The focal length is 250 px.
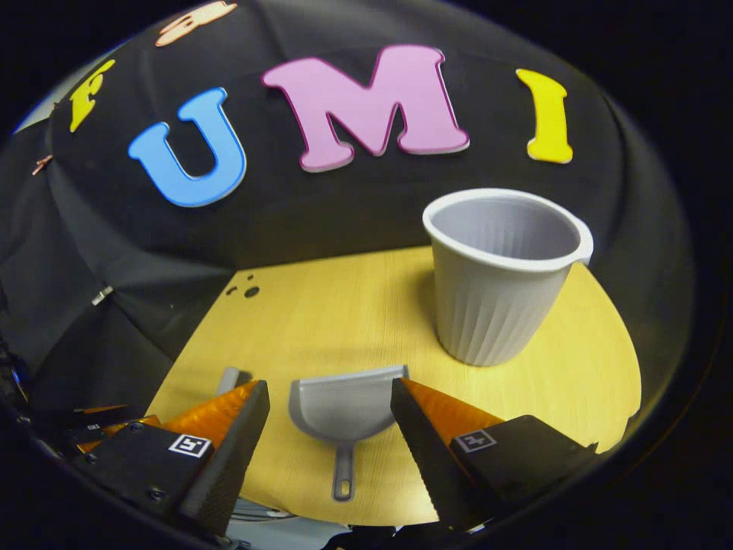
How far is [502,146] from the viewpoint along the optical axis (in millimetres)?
390

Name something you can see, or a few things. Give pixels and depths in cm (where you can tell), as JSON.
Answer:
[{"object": "grey ribbed bin", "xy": [498, 275], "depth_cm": 24.1}, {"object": "dustpan", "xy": [341, 409]}]

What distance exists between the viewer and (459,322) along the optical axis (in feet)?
1.08

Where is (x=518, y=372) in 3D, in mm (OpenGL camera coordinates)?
(271, -181, -327)

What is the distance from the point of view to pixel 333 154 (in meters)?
0.43

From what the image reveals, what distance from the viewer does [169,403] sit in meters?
0.31

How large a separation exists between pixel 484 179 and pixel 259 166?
495 mm

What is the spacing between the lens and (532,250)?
36.5 cm

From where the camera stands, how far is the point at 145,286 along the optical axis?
1.810 ft

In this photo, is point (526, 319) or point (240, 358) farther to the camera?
point (240, 358)

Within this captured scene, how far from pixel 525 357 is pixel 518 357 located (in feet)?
0.05

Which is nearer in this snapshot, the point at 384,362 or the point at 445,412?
the point at 445,412

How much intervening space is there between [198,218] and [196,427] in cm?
62.7

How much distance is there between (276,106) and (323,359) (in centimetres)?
56.8

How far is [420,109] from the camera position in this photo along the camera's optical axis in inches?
13.79

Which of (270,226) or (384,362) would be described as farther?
(270,226)

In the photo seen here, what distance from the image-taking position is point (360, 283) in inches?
23.62

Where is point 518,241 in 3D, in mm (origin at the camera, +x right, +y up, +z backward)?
(288, 70, -388)
